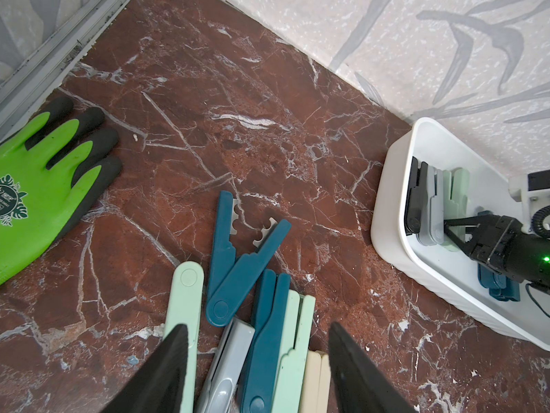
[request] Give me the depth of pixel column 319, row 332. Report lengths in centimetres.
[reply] around 30.6 cm
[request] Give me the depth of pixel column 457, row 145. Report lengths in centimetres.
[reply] around 42.9 cm
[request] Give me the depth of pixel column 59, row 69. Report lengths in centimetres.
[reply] around 25.8 cm
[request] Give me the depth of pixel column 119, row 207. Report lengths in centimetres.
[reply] around 24.4 cm
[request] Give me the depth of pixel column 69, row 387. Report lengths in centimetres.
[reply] around 19.3 cm
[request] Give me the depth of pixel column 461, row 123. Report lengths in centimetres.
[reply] around 51.2 cm
